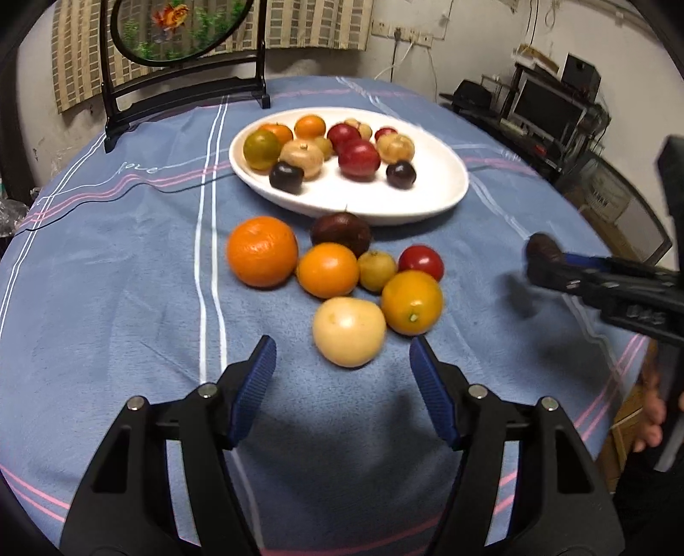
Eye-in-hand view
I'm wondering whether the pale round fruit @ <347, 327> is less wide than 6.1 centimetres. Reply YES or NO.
YES

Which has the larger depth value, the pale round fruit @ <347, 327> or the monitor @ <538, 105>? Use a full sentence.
Of the pale round fruit @ <347, 327> and the monitor @ <538, 105>, the more remote from the camera is the monitor.

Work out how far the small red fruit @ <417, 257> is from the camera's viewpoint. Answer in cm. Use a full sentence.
The range from the camera to the small red fruit @ <417, 257> is 17 centimetres.

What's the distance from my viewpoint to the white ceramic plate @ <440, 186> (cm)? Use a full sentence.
The white ceramic plate @ <440, 186> is at a depth of 26 centimetres.

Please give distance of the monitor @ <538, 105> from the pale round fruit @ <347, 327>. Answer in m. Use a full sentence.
The direct distance between the monitor @ <538, 105> and the pale round fruit @ <347, 327> works out to 1.63 metres.

